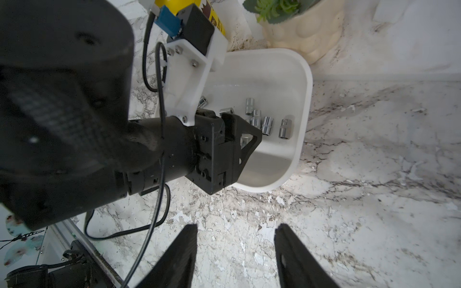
Q: Sideways, where's the small socket seen at (250, 101) compared to the fingertips in cm?
A: right 2.9 cm
Q: How far forward of the tool tip is the small socket seen at (250, 101), along the tool axis in cm?
A: 20.0 cm
Q: Based on the hand-eye camera, up or down to aim at the small socket seen at (250, 101)?
A: up
